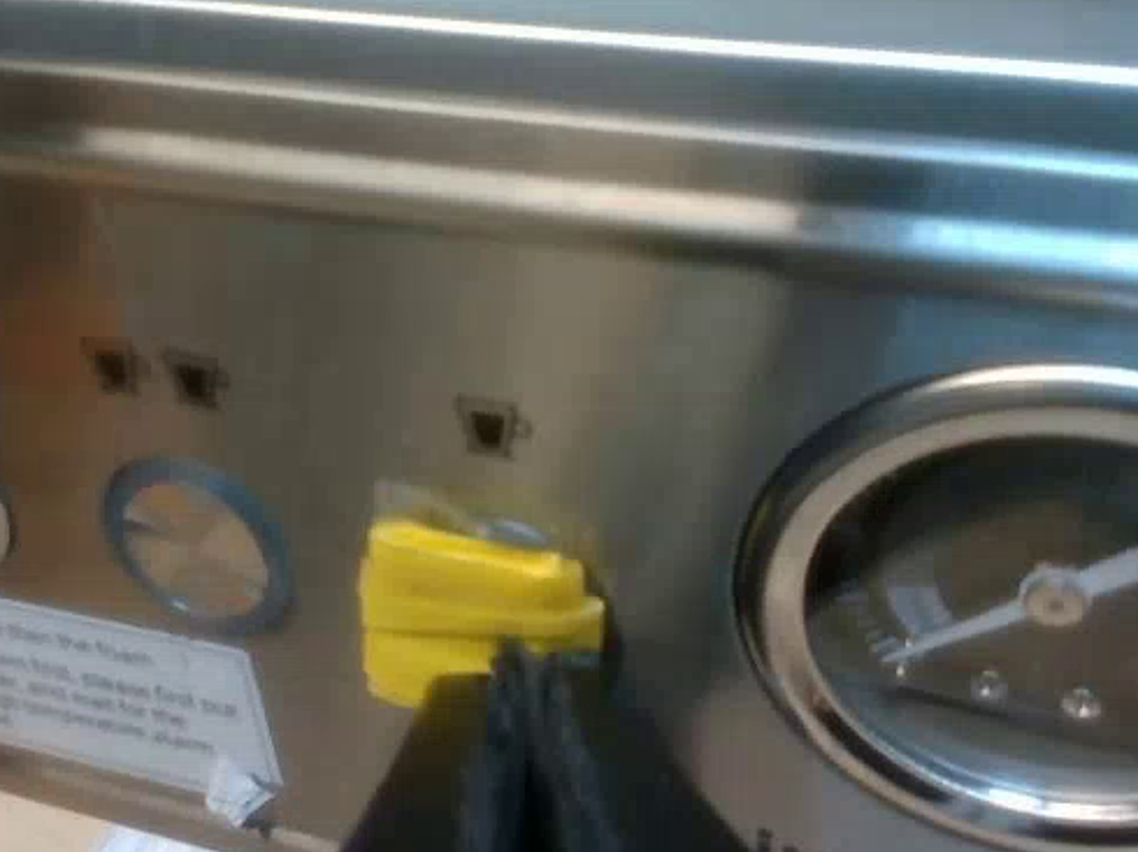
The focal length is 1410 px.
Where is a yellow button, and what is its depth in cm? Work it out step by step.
Pixel: (461, 597)
Edge pixels: (358, 609), (604, 597)
Apparent span = sqrt((604 - 358)^2 + (609 - 597)^2) = 246 px
Real span ≈ 2.3 cm
Depth = focal length * real span / apparent span = 1410 * 2.3 / 246 = 13.2 cm
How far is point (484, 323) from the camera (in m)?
0.114
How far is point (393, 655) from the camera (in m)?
0.134
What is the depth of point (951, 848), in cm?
12.9
